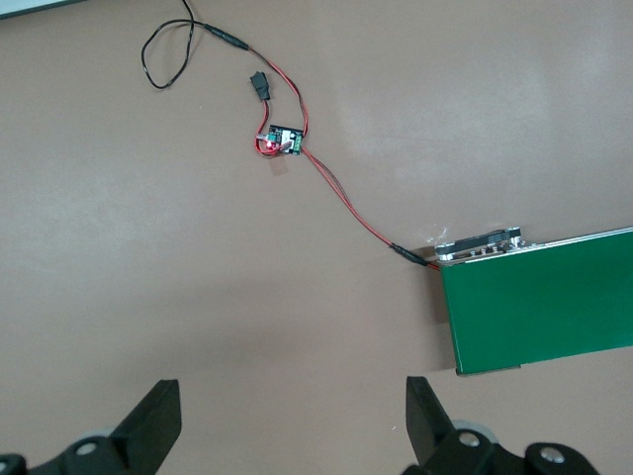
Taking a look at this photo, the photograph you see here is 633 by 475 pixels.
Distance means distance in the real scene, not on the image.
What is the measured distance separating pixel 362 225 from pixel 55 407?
573 millimetres

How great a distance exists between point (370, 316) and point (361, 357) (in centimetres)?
6.6

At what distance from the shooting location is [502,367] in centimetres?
50.0

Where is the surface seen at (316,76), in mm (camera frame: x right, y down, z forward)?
(-5, -234, 542)

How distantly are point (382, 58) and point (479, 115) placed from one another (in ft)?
0.517

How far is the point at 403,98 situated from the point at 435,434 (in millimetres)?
505

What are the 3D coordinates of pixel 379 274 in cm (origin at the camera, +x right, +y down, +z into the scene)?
(8.8, 4.8, 56.6)

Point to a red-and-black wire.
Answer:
(346, 203)

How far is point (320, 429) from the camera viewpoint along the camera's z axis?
59.6 cm

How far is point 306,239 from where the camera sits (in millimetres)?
566

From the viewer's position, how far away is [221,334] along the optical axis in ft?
1.931

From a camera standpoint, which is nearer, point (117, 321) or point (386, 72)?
point (386, 72)

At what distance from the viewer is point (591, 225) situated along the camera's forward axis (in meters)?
0.542

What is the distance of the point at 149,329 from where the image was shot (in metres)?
0.594

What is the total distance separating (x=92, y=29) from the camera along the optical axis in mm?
550

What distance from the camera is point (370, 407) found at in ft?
1.929

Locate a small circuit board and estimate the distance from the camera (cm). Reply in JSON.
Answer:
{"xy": [285, 142], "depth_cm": 54.3}

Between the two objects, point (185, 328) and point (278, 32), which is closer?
point (278, 32)
